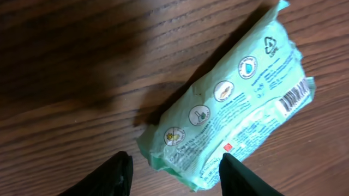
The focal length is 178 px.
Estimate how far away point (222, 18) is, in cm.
10.7
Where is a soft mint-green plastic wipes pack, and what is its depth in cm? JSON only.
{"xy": [234, 109], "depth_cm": 11.0}
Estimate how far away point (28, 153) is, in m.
0.112
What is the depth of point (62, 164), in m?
0.122
